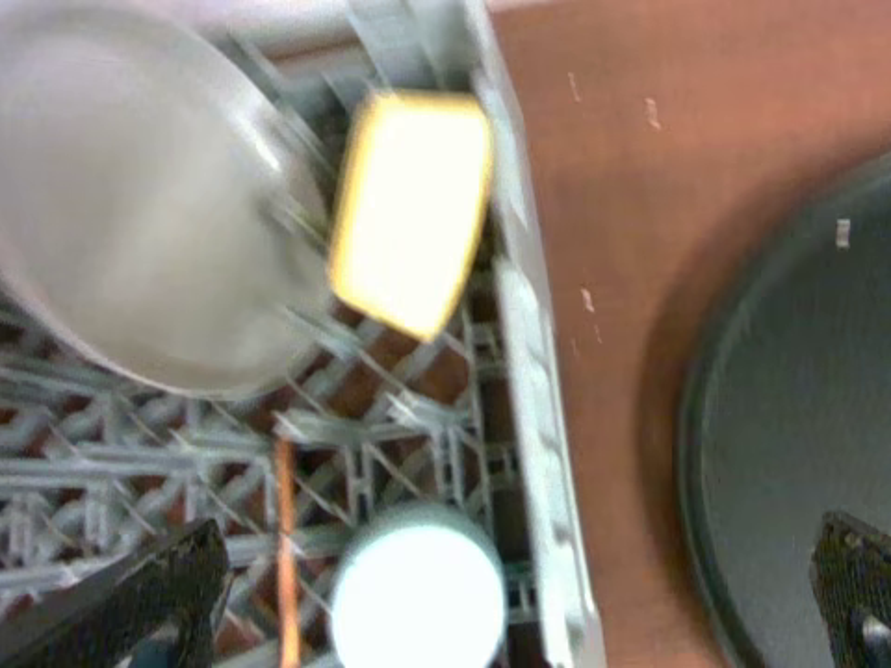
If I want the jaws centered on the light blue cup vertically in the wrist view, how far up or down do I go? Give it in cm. The light blue cup is 10.2 cm down.
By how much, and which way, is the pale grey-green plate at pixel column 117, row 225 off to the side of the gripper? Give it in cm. Maybe 18.7 cm left.
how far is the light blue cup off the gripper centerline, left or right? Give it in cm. 3.8 cm left to line up with the light blue cup.
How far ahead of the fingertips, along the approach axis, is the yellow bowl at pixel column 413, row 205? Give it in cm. Roughly 18.8 cm.
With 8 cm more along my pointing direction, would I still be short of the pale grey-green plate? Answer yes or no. Yes
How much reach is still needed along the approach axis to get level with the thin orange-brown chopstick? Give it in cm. Approximately 17.4 cm.
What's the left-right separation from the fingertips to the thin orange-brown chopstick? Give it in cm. Best guess: 13.2 cm left.
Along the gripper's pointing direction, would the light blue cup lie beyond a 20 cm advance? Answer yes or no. No
